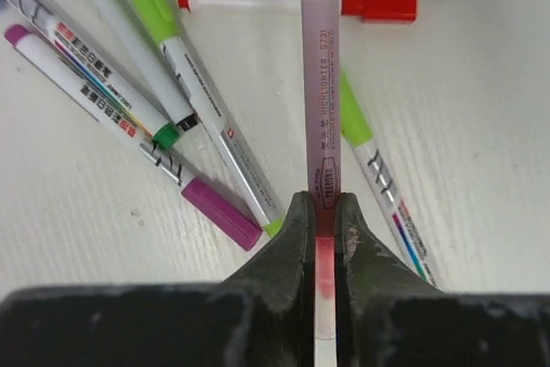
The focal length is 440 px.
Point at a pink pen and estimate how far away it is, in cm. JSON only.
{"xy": [321, 1], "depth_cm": 12.7}
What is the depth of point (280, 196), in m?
0.204
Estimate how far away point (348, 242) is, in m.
0.099
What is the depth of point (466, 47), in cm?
20.5
